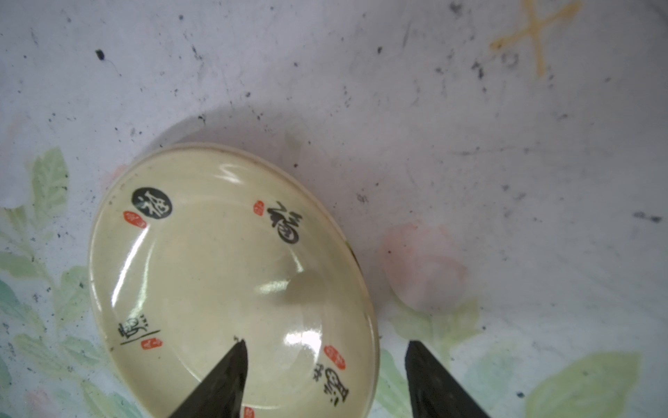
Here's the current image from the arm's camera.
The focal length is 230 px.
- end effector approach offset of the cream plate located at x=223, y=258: 38mm
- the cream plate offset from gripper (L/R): 51mm to the left
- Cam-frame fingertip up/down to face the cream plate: up
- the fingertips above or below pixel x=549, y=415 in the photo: above
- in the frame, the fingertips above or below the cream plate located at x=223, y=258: below
